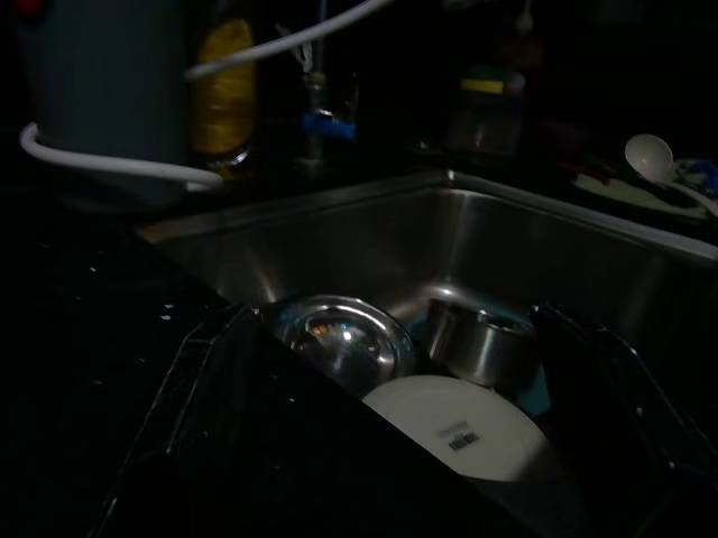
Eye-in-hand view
[INFO] distance camera to the surface at x=654, y=286: 55.1 centimeters.
[INFO] distance camera to the surface at x=447, y=185: 68.5 centimeters.
[INFO] distance camera to the surface at x=195, y=59: 44.4 centimeters.
[INFO] distance camera to the surface at x=606, y=286: 59.4 centimeters.
[INFO] distance camera to the surface at x=364, y=237: 58.5 centimeters.
[INFO] distance camera to the surface at x=214, y=151: 49.0 centimeters.
[INFO] measured depth of the surface at x=516, y=369: 49.7 centimeters.
